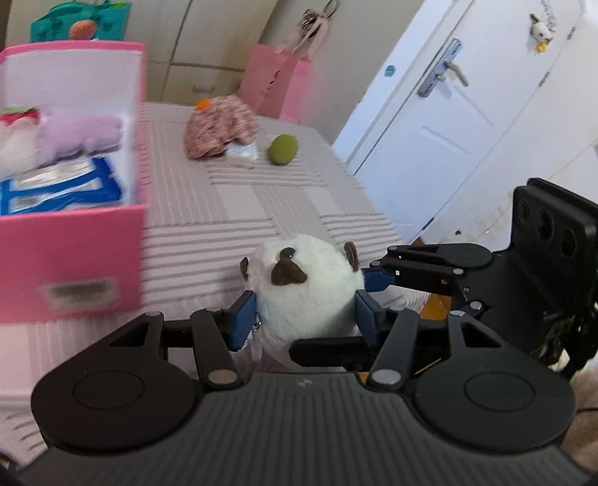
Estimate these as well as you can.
How much distance separates the camera from the spot at pixel (480,171) (centimetres)?

123.3

Give a pixel on a pink box, and its distance along the optical axis in centimetres.

(71,257), 10.1 centimetres

